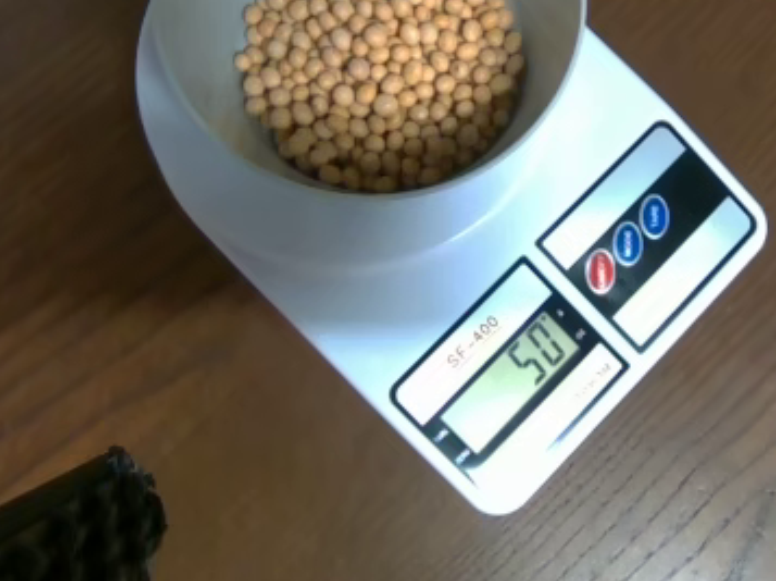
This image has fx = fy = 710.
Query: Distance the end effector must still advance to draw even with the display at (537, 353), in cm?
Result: Approx. 13.7 centimeters.
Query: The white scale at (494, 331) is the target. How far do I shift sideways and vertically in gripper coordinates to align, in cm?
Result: You'd move 0.1 centimeters to the right and 6.0 centimeters down.
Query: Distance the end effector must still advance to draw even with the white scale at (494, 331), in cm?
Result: Approx. 13.9 centimeters.
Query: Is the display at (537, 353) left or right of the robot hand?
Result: Right, that's it.
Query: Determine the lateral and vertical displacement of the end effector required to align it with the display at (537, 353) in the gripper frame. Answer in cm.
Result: The in-plane displacement from the gripper axis to the display at (537, 353) amounts to 1.7 centimeters to the right and 6.8 centimeters down.
